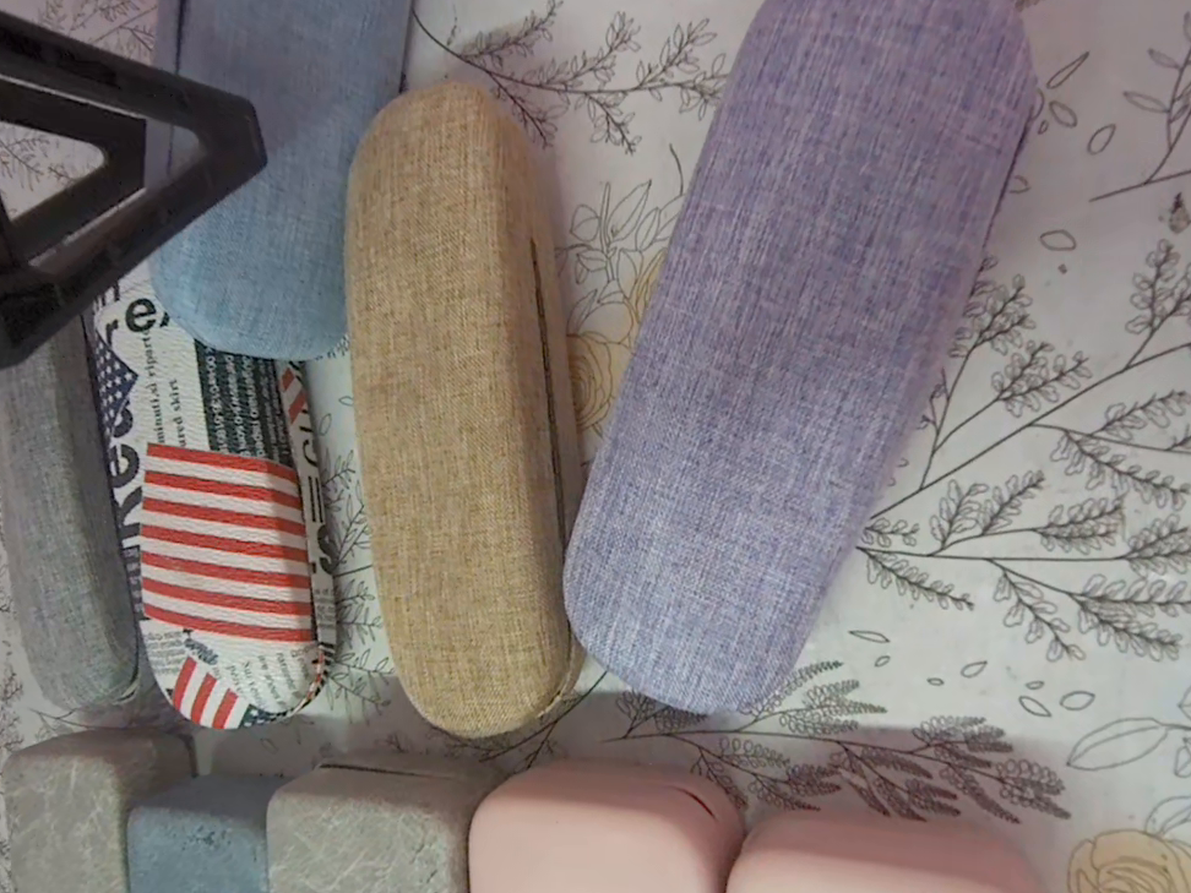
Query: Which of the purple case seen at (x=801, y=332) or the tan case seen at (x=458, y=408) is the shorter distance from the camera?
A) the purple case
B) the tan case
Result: A
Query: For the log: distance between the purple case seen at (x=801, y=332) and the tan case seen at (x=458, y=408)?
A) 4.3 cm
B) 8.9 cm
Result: B
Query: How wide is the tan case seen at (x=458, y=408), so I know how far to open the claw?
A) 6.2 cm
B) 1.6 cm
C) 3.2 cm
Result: A
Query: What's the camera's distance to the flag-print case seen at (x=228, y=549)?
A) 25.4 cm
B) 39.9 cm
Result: A
